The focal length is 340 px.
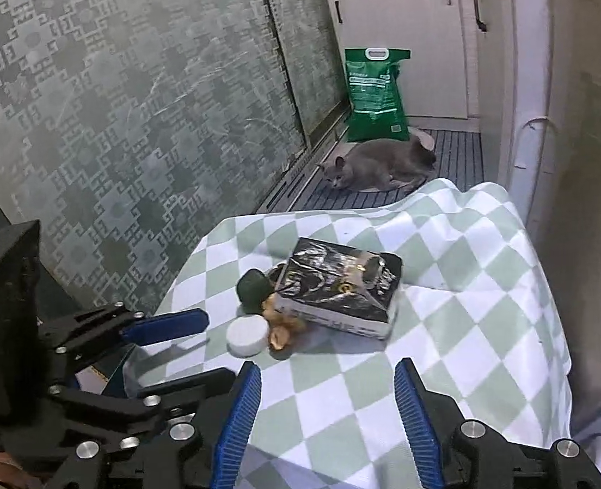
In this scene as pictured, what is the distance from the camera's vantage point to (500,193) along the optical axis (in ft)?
0.850

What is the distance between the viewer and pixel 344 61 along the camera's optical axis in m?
1.285

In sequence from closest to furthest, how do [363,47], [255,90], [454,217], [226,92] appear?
[454,217]
[226,92]
[255,90]
[363,47]

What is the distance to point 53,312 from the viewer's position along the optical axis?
402 mm

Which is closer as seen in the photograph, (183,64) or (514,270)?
(514,270)

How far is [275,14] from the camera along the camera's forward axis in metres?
0.863

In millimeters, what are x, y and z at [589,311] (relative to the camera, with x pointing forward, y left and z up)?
(226, -275, -56)

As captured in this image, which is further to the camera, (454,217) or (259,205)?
(259,205)

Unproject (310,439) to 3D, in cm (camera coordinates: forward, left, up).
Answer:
(14.8, -0.3, -9.8)

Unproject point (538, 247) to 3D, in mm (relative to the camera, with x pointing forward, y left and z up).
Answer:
(479, -415, 6)

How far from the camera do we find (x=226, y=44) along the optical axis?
722mm

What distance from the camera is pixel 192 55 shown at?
634 millimetres

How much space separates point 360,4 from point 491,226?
1.314 metres

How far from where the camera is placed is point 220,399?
0.304 ft

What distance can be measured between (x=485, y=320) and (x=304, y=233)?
0.157 m

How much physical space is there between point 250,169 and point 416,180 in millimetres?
540

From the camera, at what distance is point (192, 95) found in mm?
660

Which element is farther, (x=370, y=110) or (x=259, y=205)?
(x=370, y=110)

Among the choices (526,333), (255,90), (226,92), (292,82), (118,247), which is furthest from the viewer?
(292,82)

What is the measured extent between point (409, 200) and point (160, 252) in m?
0.521

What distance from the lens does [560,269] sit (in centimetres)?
34.2

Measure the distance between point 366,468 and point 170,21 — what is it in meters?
0.783

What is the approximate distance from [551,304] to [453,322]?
9.0 cm
